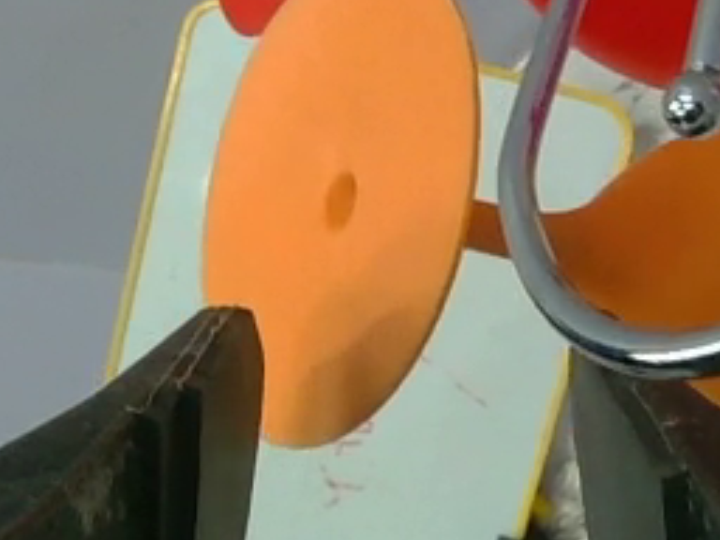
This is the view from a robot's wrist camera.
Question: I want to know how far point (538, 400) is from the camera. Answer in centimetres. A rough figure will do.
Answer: approx. 65 centimetres

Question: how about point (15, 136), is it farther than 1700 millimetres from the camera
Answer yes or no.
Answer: no

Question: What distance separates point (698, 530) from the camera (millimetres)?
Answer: approx. 78 millimetres

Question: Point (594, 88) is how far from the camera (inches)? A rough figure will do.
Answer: approx. 25 inches

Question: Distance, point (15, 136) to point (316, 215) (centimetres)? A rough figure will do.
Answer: approx. 73 centimetres

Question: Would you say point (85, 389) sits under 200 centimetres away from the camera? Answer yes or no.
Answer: yes

